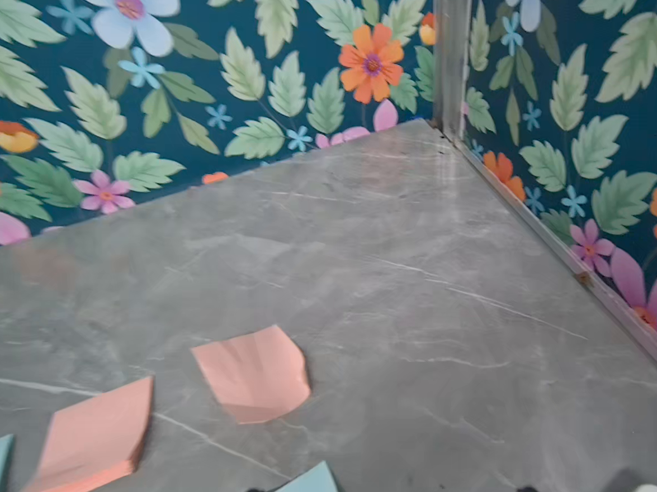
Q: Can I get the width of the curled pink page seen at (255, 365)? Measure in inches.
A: 3.1
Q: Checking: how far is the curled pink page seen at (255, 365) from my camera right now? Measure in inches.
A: 12.1
